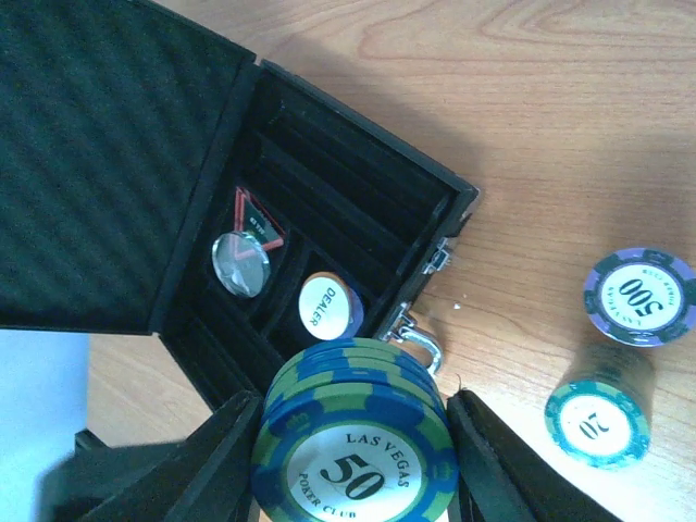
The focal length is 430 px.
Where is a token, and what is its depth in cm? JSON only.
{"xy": [642, 288], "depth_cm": 16.8}
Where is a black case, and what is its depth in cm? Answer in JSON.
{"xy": [136, 114], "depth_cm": 33.0}
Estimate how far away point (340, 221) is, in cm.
32.9
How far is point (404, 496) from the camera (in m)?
0.082
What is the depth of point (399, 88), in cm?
30.1
